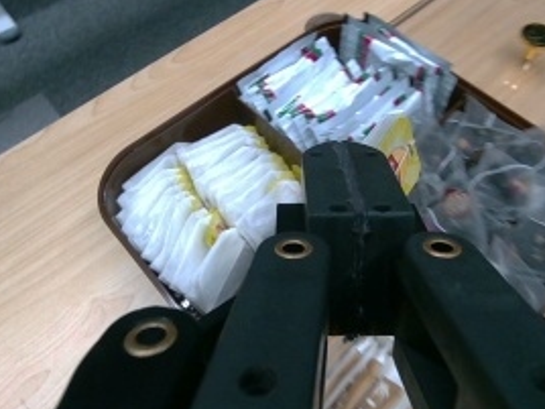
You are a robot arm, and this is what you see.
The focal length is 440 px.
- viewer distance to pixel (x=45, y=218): 14.0 in
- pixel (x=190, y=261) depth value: 11.3 in
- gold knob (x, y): (x=539, y=37)
